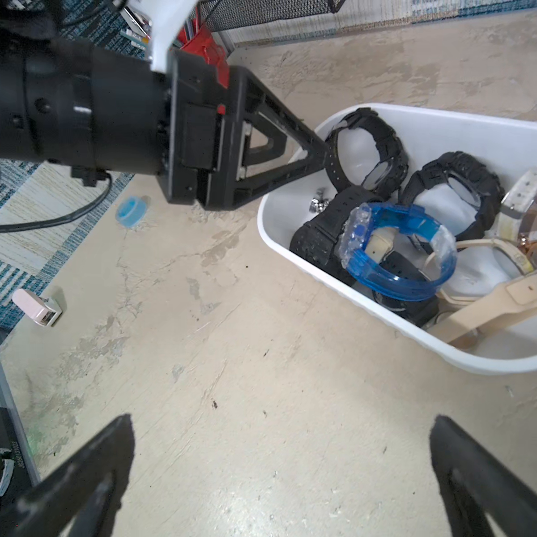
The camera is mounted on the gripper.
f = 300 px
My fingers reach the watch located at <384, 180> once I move 92 millimeters to the right, 30 millimeters up and 220 millimeters forward.
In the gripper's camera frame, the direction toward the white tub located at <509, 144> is up.
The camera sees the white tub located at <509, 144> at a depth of 226 millimeters.
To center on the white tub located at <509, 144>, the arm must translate right.
